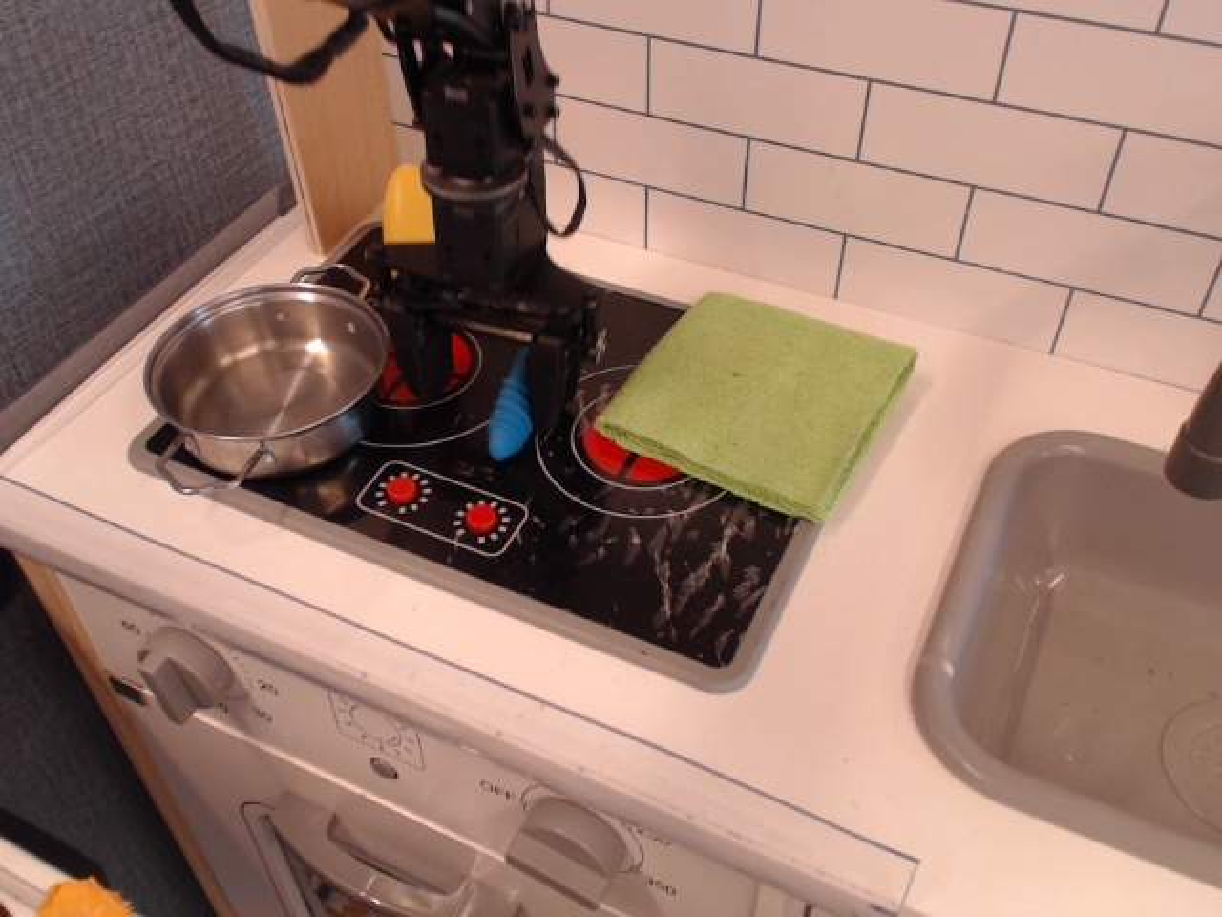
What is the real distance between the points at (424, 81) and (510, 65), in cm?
3.5
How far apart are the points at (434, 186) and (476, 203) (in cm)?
1.6
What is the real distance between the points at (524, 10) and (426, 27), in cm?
3.5
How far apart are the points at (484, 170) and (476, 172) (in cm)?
0.3
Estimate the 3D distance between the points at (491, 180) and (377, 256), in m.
0.073
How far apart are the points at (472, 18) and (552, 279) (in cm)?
12.0
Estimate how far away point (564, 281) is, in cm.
45.5
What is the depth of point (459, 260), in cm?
44.6
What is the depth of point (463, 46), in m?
0.424
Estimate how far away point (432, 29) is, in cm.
37.3
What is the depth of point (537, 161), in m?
0.451
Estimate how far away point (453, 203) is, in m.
0.429
